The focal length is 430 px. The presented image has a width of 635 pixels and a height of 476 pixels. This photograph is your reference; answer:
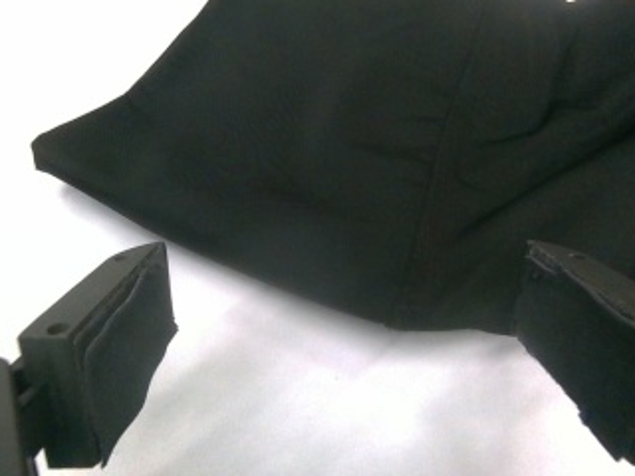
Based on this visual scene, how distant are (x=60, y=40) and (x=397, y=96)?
14.2cm

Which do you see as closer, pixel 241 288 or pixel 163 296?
pixel 163 296

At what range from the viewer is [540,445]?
12.3 centimetres

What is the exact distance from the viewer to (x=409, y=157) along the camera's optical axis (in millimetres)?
165

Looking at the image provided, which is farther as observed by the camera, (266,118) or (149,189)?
(266,118)

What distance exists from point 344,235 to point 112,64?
120 millimetres

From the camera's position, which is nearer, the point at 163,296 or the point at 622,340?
the point at 622,340

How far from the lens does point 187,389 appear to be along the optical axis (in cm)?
11.8

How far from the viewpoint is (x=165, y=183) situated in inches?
5.38

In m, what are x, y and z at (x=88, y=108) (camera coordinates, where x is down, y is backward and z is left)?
(-0.049, -0.159, 0.087)

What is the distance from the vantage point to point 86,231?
0.448 feet

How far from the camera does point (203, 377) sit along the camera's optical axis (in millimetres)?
120

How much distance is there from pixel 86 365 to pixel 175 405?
0.060 metres

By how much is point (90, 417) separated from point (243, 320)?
0.067 metres

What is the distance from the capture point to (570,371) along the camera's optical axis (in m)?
0.079

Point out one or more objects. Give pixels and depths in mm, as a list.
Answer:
- cloth [376, 149]: 164 mm

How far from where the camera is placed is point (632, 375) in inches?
2.63

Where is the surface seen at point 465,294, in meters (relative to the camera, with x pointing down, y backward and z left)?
(0.016, -0.127, -0.043)
